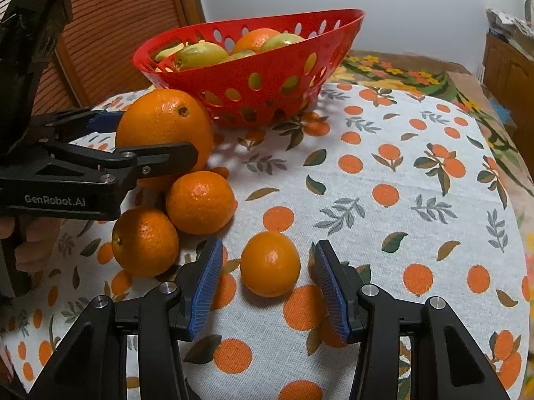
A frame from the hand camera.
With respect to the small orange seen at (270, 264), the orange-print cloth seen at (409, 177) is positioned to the right in the frame.
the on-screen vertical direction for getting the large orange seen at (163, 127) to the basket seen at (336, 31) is up
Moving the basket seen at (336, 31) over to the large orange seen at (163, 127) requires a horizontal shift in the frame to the left.
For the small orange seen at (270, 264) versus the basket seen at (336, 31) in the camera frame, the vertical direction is down.
